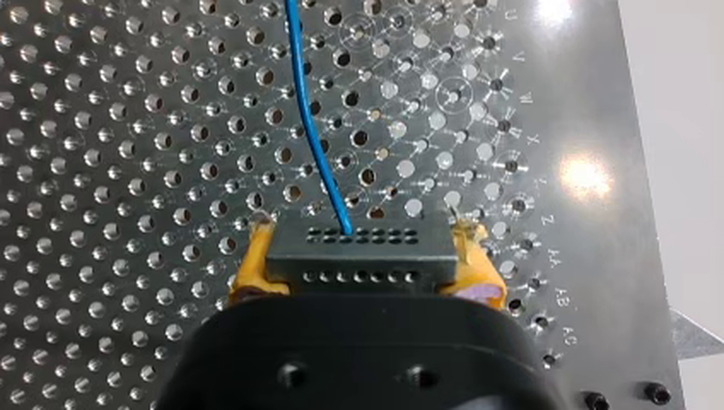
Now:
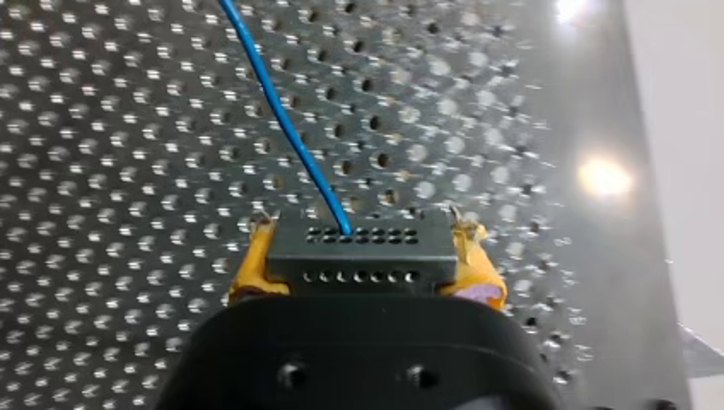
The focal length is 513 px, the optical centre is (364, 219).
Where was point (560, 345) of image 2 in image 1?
[545, 329]
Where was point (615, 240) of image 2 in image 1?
[600, 222]
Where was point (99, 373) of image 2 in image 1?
[89, 365]
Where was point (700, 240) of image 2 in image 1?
[685, 221]
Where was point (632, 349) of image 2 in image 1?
[619, 331]
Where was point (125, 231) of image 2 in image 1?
[112, 222]
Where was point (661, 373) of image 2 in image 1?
[648, 354]
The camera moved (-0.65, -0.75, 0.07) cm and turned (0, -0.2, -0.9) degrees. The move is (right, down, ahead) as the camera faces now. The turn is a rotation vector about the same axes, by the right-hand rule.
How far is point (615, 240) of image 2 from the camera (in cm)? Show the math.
In image 1: (600, 222)
Lens distortion: small
With the camera's turn undone = (600, 222) rotated by (0, 0.2, 0.9) degrees = (602, 226)
Disparity in y = 226 − 240 = -14 px
Pixels from centre = 226 − 219 = 7 px
Depth = (focal length × move down − pixels from centre × move ahead) ÷ disparity = (513 × (-0.75) − 7 × 0.07) ÷ (-14) = (-384.75 − 0.49) ÷ (-14) = -385.24 ÷ (-14) = 27.5 cm
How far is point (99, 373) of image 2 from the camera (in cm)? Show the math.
In image 1: (89, 365)
Lens distortion: small
With the camera's turn undone = (89, 365) rotated by (0, 0.2, 0.9) degrees = (89, 360)
Disparity in y = 360 − 373 = -13 px
Pixels from centre = 360 − 219 = 141 px
Depth = (focal length × move down − pixels from centre × move ahead) ÷ disparity = (513 × (-0.75) − 141 × 0.07) ÷ (-13) = (-384.75 − 9.87) ÷ (-13) = -394.62 ÷ (-13) = 30.4 cm
